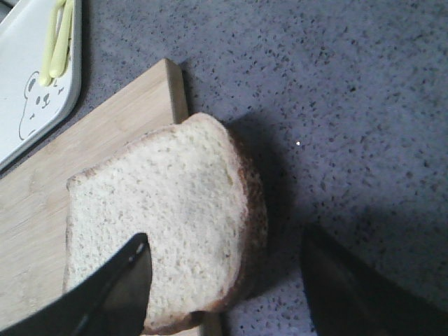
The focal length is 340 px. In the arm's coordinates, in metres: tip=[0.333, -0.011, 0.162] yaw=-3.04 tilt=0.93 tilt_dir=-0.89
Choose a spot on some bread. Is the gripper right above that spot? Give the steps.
Bread: at (183, 185)
Where the gripper would land: (304, 264)
Gap right in the image: about -0.046 m
Gap up in the image: about 0.039 m
Image right, in the arm's axes = (cos(yaw), sin(yaw)) = (cos(-3.04), sin(-3.04)) = (-0.995, -0.101)
Image up, in the arm's axes = (-sin(yaw), cos(yaw)) = (0.101, -0.995)
Move = gap right * image right + gap up * image up = -0.046 * (-0.995, -0.101) + 0.039 * (0.101, -0.995) = (0.050, -0.034) m
Target = tip + move = (0.333, -0.011) + (0.050, -0.034) = (0.383, -0.045) m
Distance to move = sqrt(0.050^2 + (-0.034)^2) = 0.060 m
Lined up (within 0.02 m)? 0.060 >= 0.02, so no
